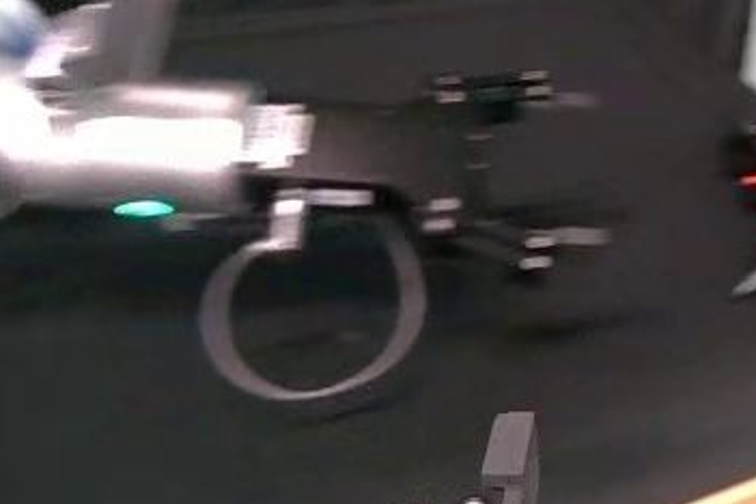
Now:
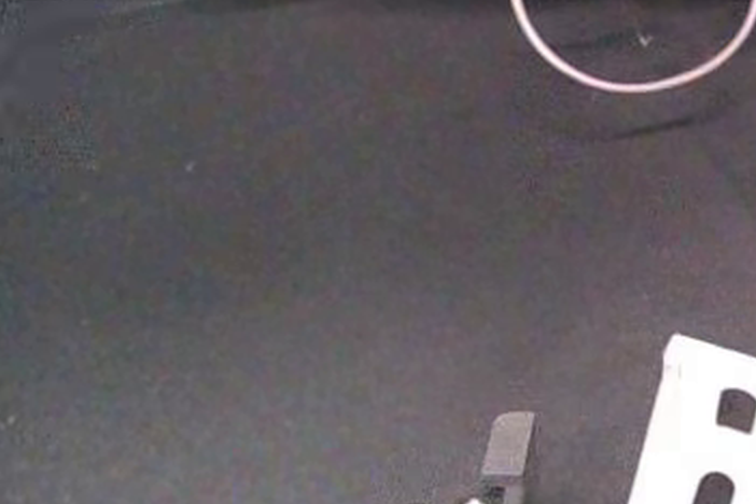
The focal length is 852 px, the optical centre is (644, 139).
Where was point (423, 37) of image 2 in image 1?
[167, 341]
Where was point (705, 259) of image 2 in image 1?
out of view
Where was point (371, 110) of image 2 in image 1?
[111, 412]
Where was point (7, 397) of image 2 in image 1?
out of view
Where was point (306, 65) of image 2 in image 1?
[60, 373]
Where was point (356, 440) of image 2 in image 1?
out of view
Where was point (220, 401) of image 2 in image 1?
out of view
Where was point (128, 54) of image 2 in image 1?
out of view
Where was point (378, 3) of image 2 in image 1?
[133, 310]
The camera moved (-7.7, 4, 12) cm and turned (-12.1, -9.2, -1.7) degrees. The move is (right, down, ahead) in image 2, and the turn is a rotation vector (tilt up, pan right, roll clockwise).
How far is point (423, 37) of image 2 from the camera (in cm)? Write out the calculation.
In image 1: (167, 341)
Lens distortion: small
With the camera's turn undone = (167, 341) rotated by (12.1, 9.2, 1.7) degrees = (340, 139)
Disparity in y = 139 - 37 = 102 px
Pixels from centre = 139 - 139 = 0 px
Depth = (focal length * move down - pixels from centre * move ahead) / disparity = (852 * 4 - 0 * 12) / 102 = (3408 - 0) / 102 = 3408 / 102 = 33.4 cm
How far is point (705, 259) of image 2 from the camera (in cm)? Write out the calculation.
In image 1: out of view, so can't triangulate
Estimated depth ~ 25.5 cm
